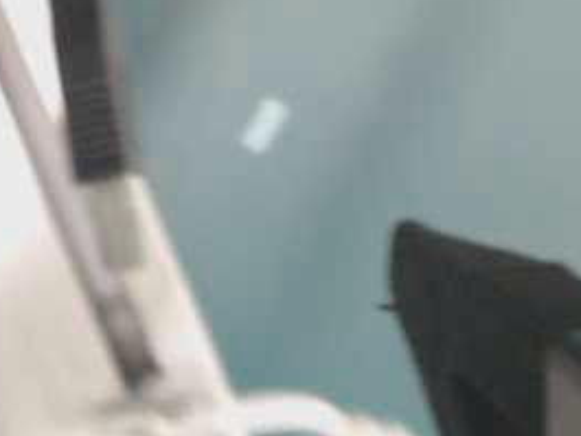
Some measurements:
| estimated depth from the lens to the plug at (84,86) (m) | 0.156 |
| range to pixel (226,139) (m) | 0.264 |
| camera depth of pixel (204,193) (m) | 0.259 |
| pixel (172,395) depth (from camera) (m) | 0.210 |
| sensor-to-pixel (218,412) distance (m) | 0.211 |
